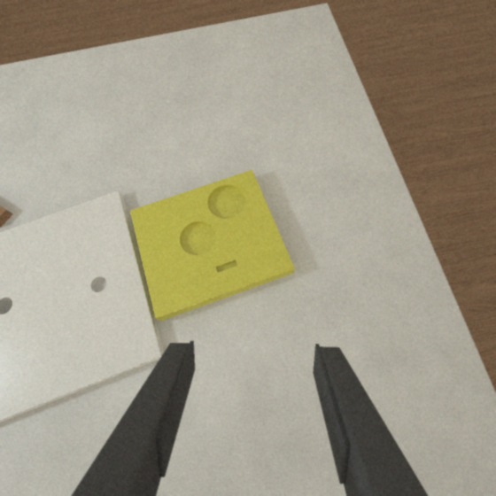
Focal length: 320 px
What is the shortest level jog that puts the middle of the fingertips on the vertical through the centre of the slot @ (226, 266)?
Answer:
9 cm
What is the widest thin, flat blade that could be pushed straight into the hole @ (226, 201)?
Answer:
4 cm
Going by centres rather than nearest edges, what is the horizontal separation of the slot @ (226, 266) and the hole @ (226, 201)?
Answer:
7 cm
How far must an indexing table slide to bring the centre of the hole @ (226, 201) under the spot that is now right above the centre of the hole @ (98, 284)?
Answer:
14 cm
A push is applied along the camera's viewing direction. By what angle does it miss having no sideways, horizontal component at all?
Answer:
21 degrees
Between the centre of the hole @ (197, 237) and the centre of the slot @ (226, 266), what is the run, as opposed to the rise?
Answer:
4 cm
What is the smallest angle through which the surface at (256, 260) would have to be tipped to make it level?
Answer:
0 degrees
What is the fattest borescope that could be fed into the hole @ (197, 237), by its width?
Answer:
3 cm
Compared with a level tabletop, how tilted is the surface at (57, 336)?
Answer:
0 degrees
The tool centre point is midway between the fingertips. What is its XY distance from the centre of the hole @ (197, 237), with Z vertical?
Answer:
13 cm
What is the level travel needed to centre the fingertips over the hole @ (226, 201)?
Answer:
15 cm
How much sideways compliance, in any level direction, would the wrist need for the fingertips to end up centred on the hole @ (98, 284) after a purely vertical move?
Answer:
17 cm
